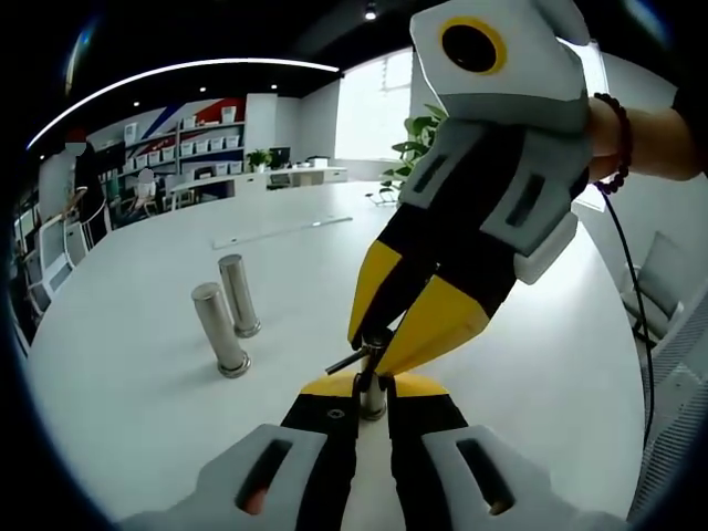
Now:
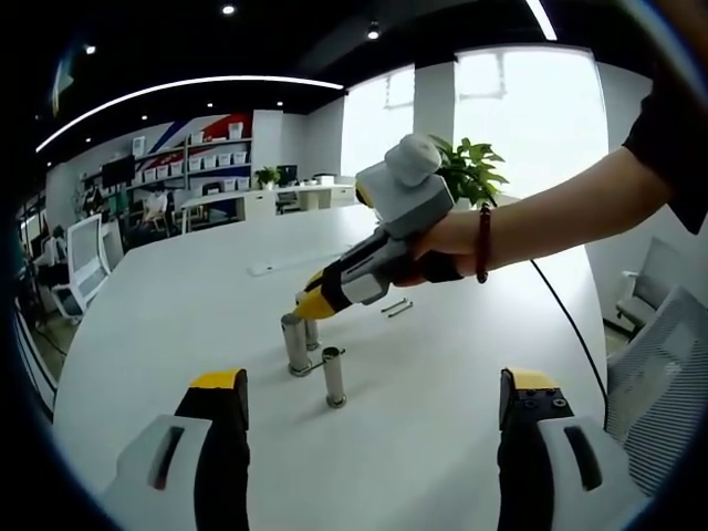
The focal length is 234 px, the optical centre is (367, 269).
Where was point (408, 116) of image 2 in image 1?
[405, 99]
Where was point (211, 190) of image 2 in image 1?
[203, 175]
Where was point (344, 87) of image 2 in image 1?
[340, 70]
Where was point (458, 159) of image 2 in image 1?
hidden
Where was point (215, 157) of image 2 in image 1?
[207, 141]
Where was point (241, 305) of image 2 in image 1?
[190, 281]
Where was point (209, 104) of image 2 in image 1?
[202, 88]
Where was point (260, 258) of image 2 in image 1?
[228, 231]
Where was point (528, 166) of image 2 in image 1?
hidden
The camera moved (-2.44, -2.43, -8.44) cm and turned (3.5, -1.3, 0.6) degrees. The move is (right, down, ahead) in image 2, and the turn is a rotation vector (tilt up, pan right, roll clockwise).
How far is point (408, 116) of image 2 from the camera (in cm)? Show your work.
Same point in image 1: (405, 99)
Lens distortion: too large to triangulate
Estimated depth ≈ 278.8 cm
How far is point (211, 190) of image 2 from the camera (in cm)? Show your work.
Same point in image 1: (203, 175)
Lens distortion: too large to triangulate
Estimated depth ≈ 404.9 cm
